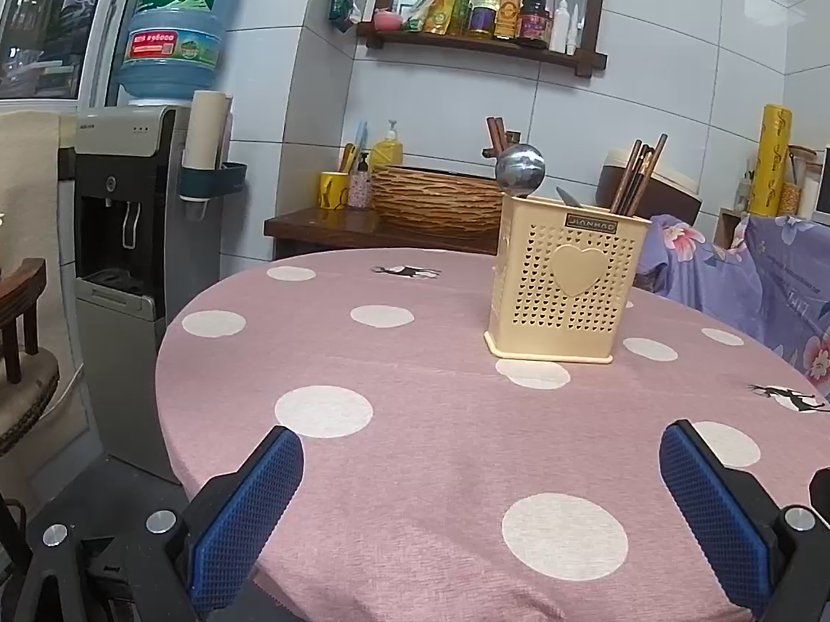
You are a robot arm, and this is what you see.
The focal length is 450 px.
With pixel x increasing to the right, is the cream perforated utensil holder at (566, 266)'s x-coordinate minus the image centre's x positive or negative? Positive
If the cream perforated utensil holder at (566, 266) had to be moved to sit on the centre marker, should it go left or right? Left
